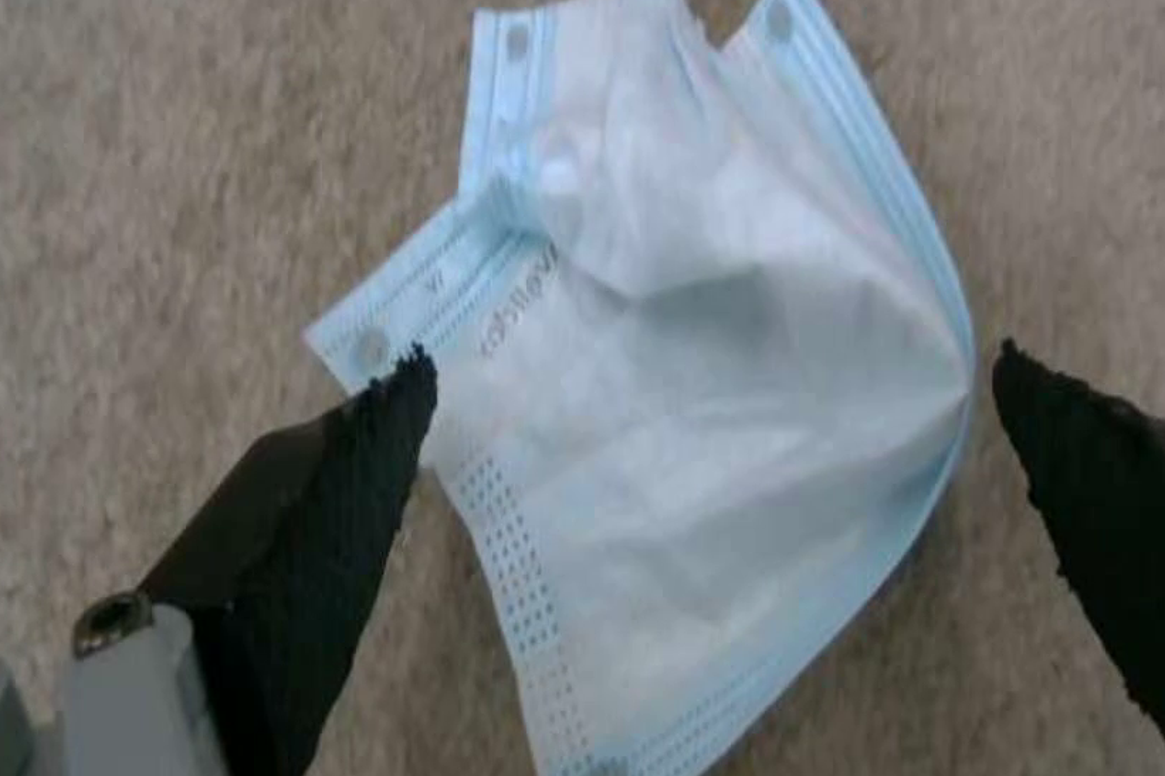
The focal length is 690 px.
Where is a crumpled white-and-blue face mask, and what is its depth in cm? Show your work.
Position in the image: (693, 412)
Edges: (438, 479), (937, 229)
Span in the image = √((937 − 438)² + (479 − 229)²) = 558 px
Real span ≈ 10.5 cm
Depth = focal length × real span ÷ span in the image = 690 × 10.5 ÷ 558 = 13.0 cm
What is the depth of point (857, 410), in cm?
12.8
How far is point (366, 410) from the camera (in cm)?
10.2
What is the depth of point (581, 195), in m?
0.137
